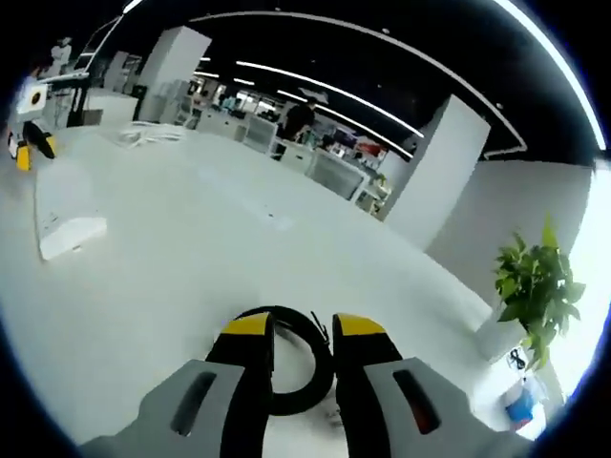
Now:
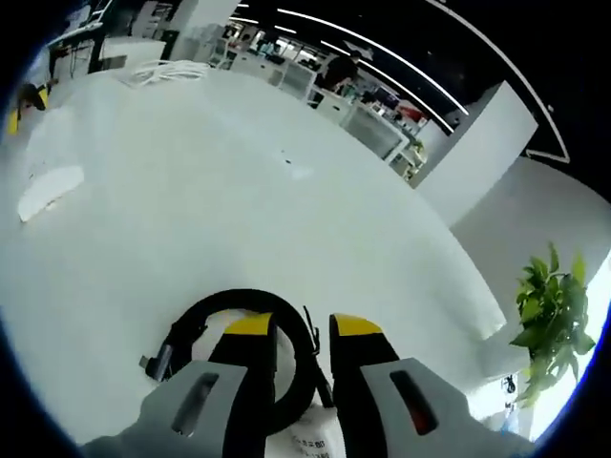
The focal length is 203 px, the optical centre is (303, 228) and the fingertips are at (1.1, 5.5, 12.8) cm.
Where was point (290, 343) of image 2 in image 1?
[306, 343]
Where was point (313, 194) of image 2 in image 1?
[296, 238]
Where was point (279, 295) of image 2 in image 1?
[288, 307]
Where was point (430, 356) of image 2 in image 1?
[431, 354]
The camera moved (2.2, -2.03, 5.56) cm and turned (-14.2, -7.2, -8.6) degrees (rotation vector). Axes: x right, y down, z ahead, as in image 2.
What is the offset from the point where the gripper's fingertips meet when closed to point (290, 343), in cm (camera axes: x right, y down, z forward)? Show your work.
In image 1: (306, 343)
Lens distortion: large, but it mostly cancels out here
Corrected for the turn = (306, 343) rotated by (14.2, 7.2, 8.6) degrees = (318, 285)
Disparity in y = 285 − 343 = -58 px
Pixels from centre = 285 − 228 = 57 px
Depth = (focal length × move down − pixels from centre × move ahead) ÷ disparity = (203 × (-2.03) − 57 × 5.56) ÷ (-58) = (-412.09 − 316.92) ÷ (-58) = -729.01 ÷ (-58) = 12.6 cm
Right of the camera ≈ -0.9 cm
Down from the camera ≈ 8.1 cm
Offset = (right, down, depth) − fingertips = (-0.9, 8.1, 12.6) − (1.1, 5.5, 12.8) = (-2.0, 2.6, -0.2) cm
Would closing now pinch that exact spot? no
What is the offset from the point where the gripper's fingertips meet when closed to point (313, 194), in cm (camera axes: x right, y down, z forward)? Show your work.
In image 1: (296, 238)
Lens distortion: small
Corrected for the turn = (296, 238) rotated by (14.2, 7.2, 8.6) degrees = (324, 188)
Disparity in x = 324 − 313 = 11 px
Pixels from centre = 324 − 303 = 21 px
Depth = (focal length × move right − pixels from centre × move ahead) ÷ disparity = (203 × 2.2 − 21 × 5.56) ÷ 11 = (446.6 − 116.76) ÷ 11 = 329.84 ÷ 11 = 30.0 cm
Right of the camera = (x − centre x) × depth ÷ focal length = (313 − 303) × 30.0 ÷ 203 = 1.5 cm
Down from the camera = (y − centre y) × depth ÷ focal length = (194 − 228) × 30.0 ÷ 203 = -5.0 cm
Offset = (right, down, depth) − fingertips = (1.5, -5.0, 30.0) − (1.1, 5.5, 12.8) = (0.4, -10.5, 17.2) cm
Would closing now pinch that exact spot? no
